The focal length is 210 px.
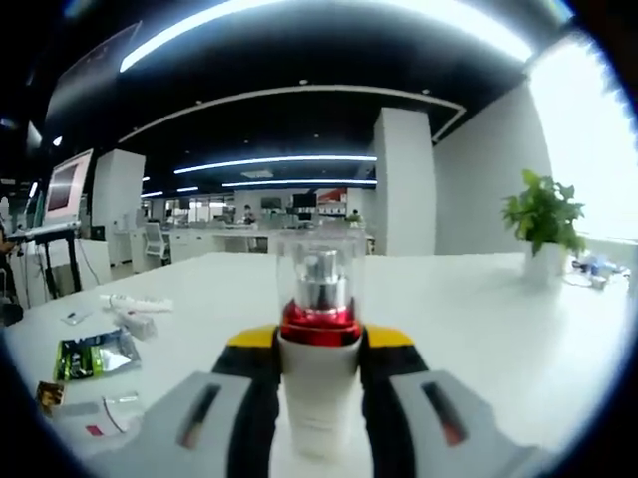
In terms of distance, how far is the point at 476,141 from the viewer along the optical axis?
81.57 inches

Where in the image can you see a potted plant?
[542,224]

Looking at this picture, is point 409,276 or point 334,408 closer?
point 334,408

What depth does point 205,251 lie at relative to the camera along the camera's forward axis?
245.9 cm

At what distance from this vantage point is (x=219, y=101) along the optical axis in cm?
228.1

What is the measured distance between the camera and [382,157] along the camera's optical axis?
262.0 centimetres

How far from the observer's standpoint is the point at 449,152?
2.844m

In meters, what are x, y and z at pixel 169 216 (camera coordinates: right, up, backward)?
(-3.720, 0.492, -4.329)

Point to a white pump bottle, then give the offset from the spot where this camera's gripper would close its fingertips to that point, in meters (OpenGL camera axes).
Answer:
[319, 370], offset (-0.010, -0.007, 0.046)

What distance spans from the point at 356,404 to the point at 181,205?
569.6 centimetres

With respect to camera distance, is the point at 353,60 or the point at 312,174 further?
the point at 312,174

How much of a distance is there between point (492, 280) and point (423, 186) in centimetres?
225.6

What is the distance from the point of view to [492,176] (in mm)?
1842

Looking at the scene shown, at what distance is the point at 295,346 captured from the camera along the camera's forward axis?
0.273 ft

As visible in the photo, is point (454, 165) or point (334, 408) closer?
point (334, 408)

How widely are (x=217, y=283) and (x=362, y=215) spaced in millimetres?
4487

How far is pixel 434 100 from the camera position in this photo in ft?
6.738

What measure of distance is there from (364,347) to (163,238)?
356.3cm

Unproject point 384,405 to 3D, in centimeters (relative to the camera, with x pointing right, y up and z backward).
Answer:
(2.3, -5.8, -5.1)
